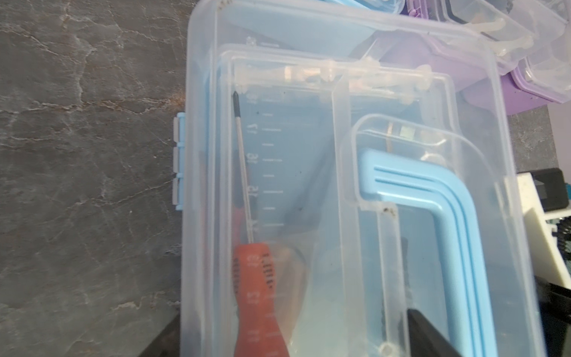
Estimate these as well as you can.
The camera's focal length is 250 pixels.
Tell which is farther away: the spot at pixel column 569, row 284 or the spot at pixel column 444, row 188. The spot at pixel column 569, row 284
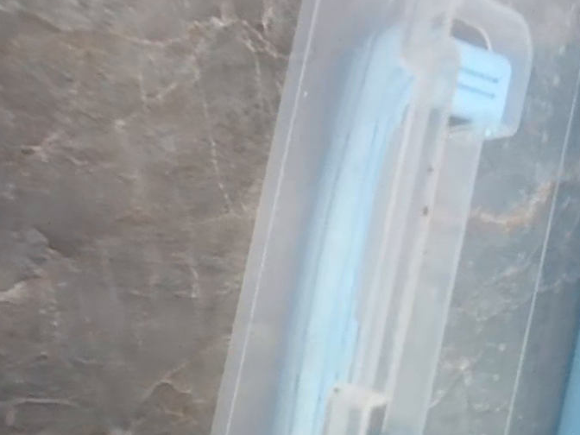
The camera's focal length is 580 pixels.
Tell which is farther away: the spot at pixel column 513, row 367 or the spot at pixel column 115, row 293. The spot at pixel column 513, row 367
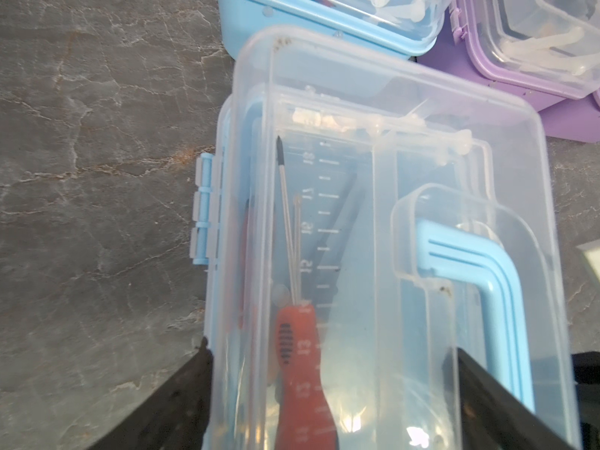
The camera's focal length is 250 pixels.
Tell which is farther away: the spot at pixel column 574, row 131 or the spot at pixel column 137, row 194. The spot at pixel column 574, row 131
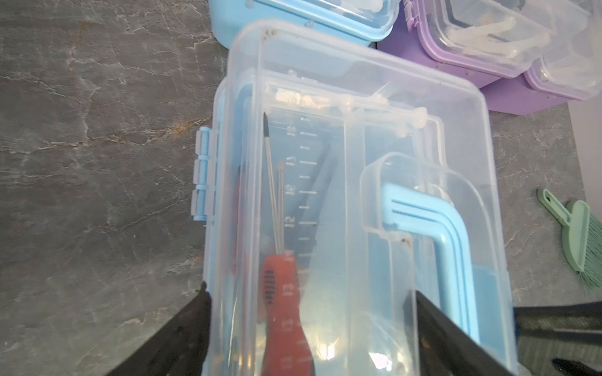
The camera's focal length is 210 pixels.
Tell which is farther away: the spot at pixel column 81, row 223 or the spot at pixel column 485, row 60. The spot at pixel column 485, row 60
